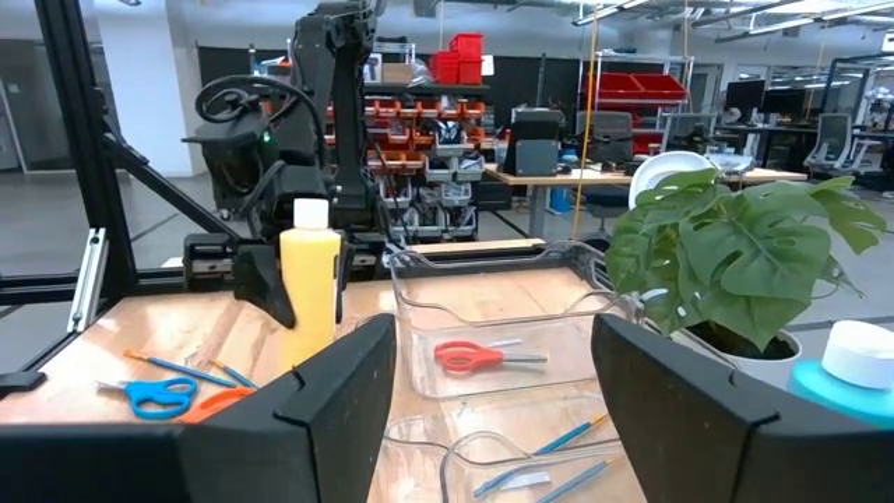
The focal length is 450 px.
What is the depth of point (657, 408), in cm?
7.9
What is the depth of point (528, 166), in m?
2.37
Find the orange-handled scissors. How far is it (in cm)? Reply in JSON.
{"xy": [461, 355], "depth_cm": 51.1}
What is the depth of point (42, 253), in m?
3.04
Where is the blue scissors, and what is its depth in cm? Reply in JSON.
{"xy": [169, 393], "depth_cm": 43.8}
